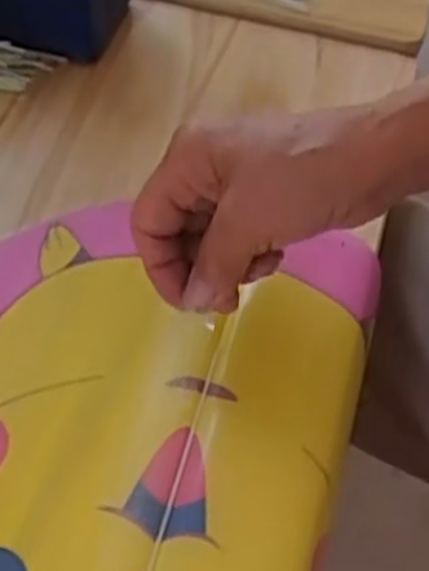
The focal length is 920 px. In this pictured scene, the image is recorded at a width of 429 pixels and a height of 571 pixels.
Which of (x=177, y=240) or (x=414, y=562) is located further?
(x=414, y=562)

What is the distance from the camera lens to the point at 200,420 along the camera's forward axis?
0.436 m

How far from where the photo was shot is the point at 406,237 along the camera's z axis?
498mm

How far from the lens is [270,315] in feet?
1.508

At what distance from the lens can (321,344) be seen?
0.459m

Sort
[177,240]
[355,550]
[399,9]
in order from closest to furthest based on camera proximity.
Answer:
[177,240]
[399,9]
[355,550]

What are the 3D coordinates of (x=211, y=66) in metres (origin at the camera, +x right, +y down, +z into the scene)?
(-0.002, -0.137, 0.578)

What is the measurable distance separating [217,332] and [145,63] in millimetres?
210

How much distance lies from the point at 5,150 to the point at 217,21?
0.169m

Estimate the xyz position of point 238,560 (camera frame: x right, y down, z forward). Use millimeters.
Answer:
(10, 119, 396)

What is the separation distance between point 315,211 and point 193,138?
0.060 metres

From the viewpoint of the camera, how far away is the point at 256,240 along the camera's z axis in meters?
0.377

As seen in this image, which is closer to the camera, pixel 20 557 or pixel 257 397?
pixel 20 557

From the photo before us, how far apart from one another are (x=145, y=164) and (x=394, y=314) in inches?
6.58

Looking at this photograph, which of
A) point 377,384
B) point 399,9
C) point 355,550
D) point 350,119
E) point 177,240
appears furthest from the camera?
point 355,550

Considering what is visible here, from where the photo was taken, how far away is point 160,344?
0.457m

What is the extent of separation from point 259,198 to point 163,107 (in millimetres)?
205

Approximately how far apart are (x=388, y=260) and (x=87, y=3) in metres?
0.234

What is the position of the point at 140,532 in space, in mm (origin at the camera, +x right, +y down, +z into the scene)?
(-33, 109, 403)

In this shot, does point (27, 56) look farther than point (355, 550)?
No

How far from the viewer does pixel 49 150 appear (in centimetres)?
53.4

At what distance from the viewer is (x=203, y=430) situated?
1.420 ft

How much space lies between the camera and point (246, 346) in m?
0.450
